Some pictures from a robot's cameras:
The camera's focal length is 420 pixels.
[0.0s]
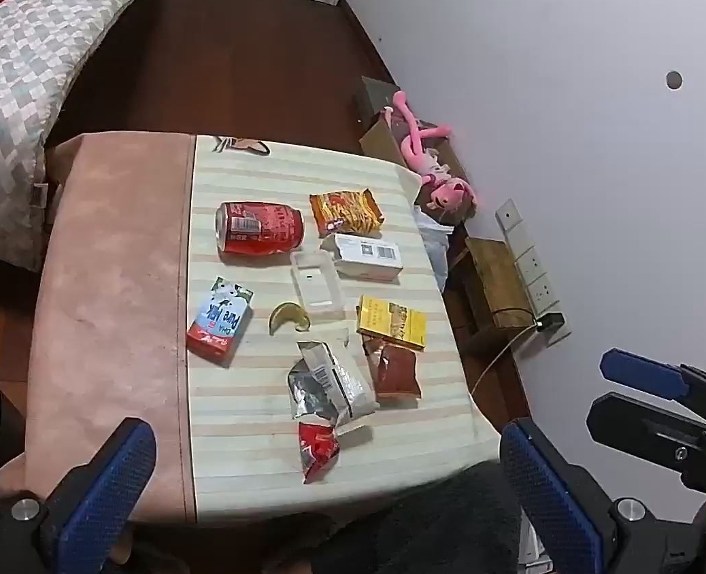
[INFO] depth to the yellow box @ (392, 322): 0.571 m
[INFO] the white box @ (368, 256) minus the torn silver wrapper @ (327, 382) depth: 0.139 m
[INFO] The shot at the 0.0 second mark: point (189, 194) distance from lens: 0.568 m
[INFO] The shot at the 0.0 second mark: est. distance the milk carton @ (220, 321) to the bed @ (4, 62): 0.699 m
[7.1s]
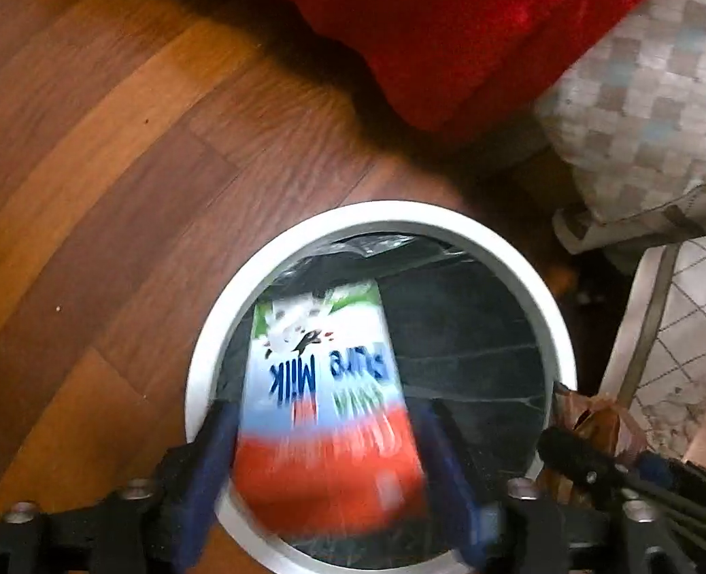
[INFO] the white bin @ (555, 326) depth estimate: 0.257 m
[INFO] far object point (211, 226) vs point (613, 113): point (211, 226)
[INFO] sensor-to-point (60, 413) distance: 0.406 m
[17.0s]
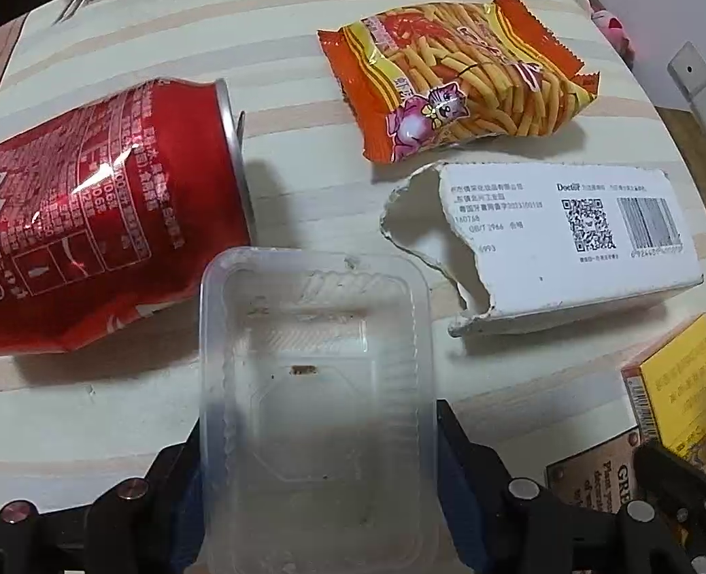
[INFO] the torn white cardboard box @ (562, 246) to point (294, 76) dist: 0.128 m
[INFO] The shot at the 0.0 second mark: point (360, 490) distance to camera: 0.450 m
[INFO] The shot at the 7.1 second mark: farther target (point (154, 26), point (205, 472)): point (154, 26)
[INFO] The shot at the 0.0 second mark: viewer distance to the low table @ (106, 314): 0.432 m
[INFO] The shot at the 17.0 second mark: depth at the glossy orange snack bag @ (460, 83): 0.133 m
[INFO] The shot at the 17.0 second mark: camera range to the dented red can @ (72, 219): 0.078 m
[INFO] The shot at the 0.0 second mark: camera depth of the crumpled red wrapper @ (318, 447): 0.418 m
